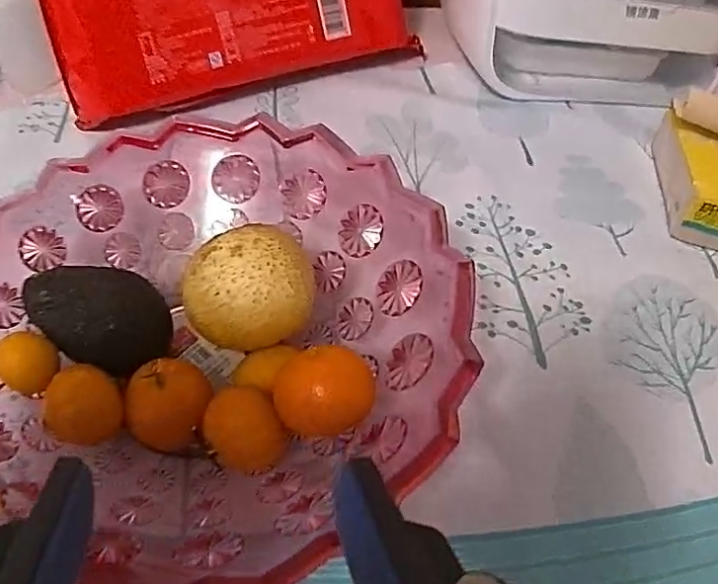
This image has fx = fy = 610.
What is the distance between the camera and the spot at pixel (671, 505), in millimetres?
279 millimetres.

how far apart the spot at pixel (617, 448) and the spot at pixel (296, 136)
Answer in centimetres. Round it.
25 centimetres.

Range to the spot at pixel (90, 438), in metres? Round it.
0.26 metres.

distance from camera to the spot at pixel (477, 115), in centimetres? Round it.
46 centimetres.

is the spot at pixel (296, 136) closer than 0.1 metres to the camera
No.

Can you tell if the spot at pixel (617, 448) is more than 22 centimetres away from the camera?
Yes.

